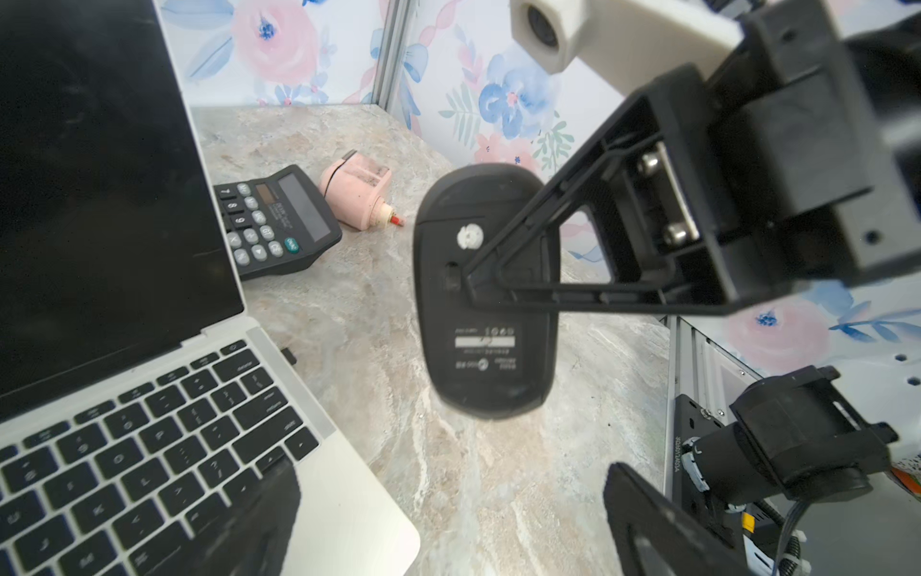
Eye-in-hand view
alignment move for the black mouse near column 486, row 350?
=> Right: 1.2 cm; up: 1.2 cm
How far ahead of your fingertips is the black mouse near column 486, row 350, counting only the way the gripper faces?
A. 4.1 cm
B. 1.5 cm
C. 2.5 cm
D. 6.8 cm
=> A
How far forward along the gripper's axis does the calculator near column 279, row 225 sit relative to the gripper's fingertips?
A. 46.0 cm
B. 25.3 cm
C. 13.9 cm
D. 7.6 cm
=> B
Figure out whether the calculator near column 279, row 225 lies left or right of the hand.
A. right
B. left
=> B
